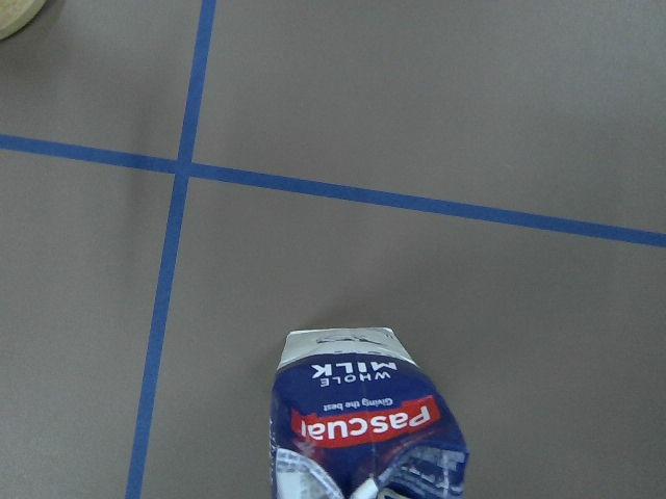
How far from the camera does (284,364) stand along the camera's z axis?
24.4cm

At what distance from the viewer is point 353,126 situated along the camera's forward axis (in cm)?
34.4

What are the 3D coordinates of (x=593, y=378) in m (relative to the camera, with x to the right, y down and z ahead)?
(0.187, 0.091, 0.347)

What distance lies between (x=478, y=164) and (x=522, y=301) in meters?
0.10

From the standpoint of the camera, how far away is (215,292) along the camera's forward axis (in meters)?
0.34

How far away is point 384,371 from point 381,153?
18.6 centimetres

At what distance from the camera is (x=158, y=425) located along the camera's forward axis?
13.17 inches

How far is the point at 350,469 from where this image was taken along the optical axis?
6.20 inches

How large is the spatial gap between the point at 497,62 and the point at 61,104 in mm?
310

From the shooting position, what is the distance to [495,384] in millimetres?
345

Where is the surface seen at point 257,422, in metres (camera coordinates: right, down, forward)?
(-0.053, 0.119, 0.337)

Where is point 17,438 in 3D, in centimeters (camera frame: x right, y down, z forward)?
(-21.7, 12.8, 33.0)

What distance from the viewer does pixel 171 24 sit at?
0.34 meters

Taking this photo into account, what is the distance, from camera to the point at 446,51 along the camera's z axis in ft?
1.14

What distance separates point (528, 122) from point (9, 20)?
14.39 inches

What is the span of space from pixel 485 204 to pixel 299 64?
166 millimetres

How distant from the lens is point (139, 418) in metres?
0.33

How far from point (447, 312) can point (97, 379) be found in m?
0.25
